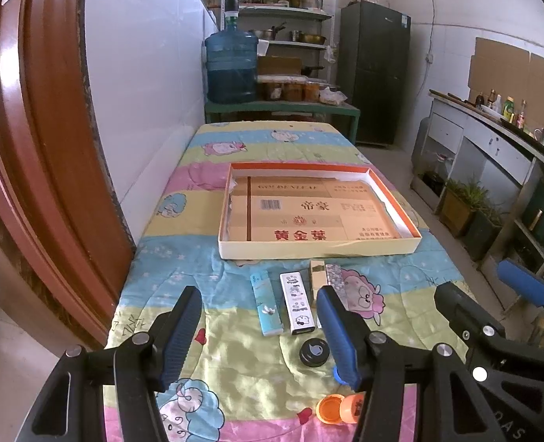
[INFO] camera depth of the spot at (174, 85): 509 mm
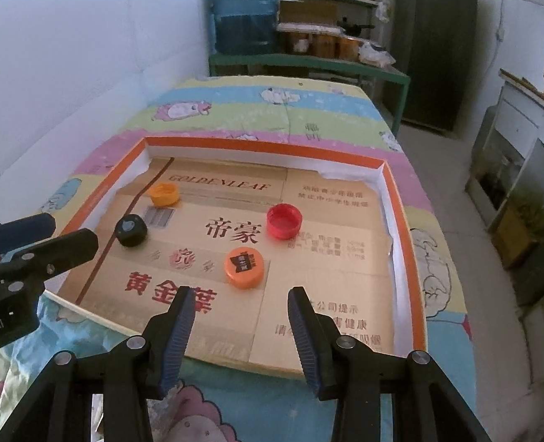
[INFO] camera depth of the spot at (436, 229): 245 mm
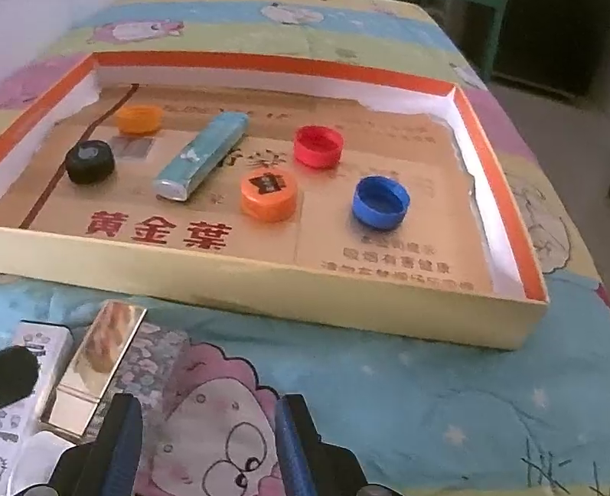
[INFO] camera depth of the spot at (257, 138): 297 mm
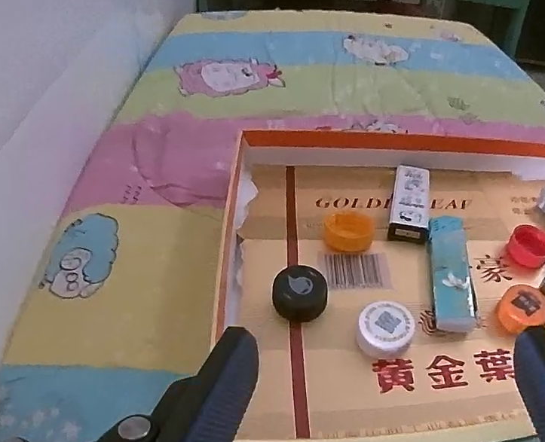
[INFO] camera depth of the spot at (451, 27): 672 mm
